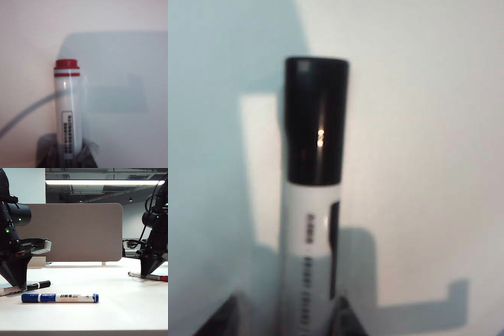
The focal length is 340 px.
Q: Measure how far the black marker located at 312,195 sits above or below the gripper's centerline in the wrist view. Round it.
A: 4 cm up in the tool frame.
